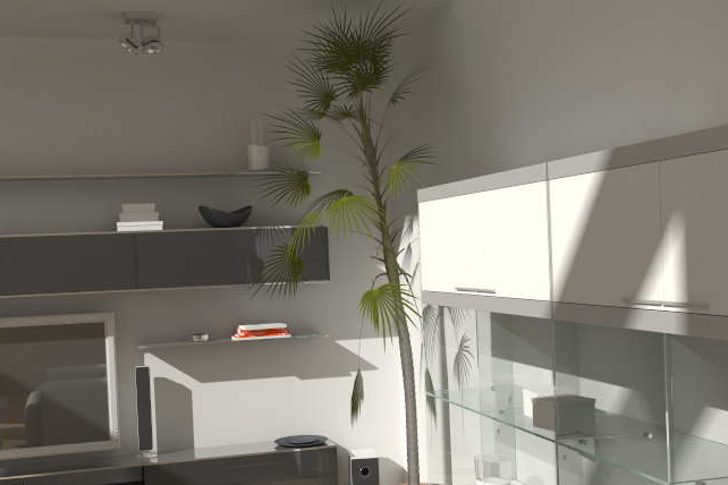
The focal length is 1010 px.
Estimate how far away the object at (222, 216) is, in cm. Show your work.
Edges: (198, 210), (251, 210)
Actual size ≈ 28.7 cm
Size in the image = 251 - 198 = 53 px
Distance = focal length × actual size / size in the image = 1010 × 28.7 / 53 = 546.9 cm
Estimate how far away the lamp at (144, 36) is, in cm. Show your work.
Edges: (120, 40), (162, 40)
Actual size ≈ 20.2 cm
Size in the image = 162 - 120 = 42 px
Distance = focal length × actual size / size in the image = 1010 × 20.2 / 42 = 485.8 cm
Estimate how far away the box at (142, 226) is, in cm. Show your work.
Edges: (116, 226), (162, 225)
Actual size ≈ 24.4 cm
Size in the image = √((162 - 116)² + (226 - 225)²) = 46 px
Distance = focal length × actual size / size in the image = 1010 × 24.4 / 46 = 535.7 cm
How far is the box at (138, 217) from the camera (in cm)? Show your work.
Edges: (119, 217), (158, 216)
Actual size ≈ 20.9 cm
Size in the image = √((158 - 119)² + (217 - 216)²) = 39 px
Distance = focal length × actual size / size in the image = 1010 × 20.9 / 39 = 541.3 cm
